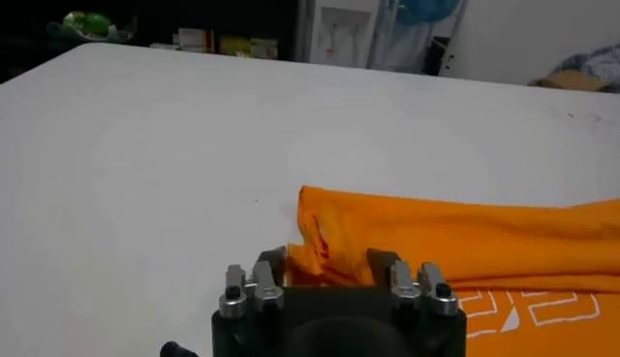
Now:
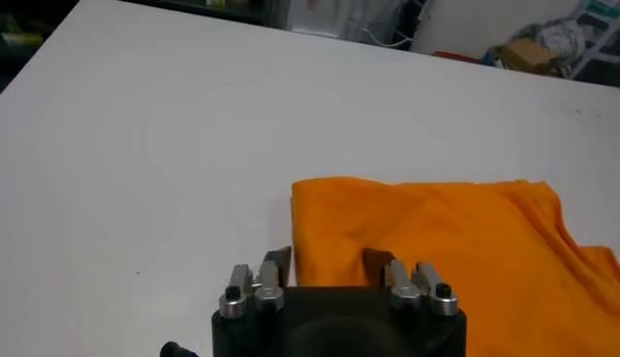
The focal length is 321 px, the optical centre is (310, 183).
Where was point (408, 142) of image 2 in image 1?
[329, 135]
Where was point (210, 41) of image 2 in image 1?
[175, 67]
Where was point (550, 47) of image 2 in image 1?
[600, 75]
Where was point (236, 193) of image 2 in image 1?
[122, 165]
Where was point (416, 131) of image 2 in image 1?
[343, 127]
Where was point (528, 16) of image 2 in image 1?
[569, 48]
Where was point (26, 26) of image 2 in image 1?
hidden
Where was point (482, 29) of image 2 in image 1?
[518, 64]
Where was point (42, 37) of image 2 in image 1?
hidden
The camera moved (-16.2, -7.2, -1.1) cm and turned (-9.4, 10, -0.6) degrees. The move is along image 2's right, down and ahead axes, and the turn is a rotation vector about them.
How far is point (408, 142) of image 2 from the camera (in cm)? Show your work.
Match in image 1: (329, 135)
Lens distortion: small
Without the rotation = (329, 135) rotated by (9.4, -10, 0.6) degrees = (273, 79)
Parallax in x = 273 - 408 = -135 px
Pixels from centre = 273 - 310 = -37 px
Depth = (focal length * move right - pixels from centre * move ahead) / parallax = (321 * (-16.2) - (-37) * (-1.1)) / (-135) = (-5200.2 - 40.7) / (-135) = -5240.9 / (-135) = 38.8 cm
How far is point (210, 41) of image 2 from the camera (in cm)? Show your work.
Match in image 1: (175, 67)
Lens distortion: small
Without the rotation = (175, 67) rotated by (9.4, -10, 0.6) degrees = (89, -15)
Parallax in x = 89 - 210 = -121 px
Pixels from centre = 89 - 310 = -221 px
Depth = (focal length * move right - pixels from centre * move ahead) / parallax = (321 * (-16.2) - (-221) * (-1.1)) / (-121) = (-5200.2 - 243.1) / (-121) = -5443.3 / (-121) = 45.0 cm
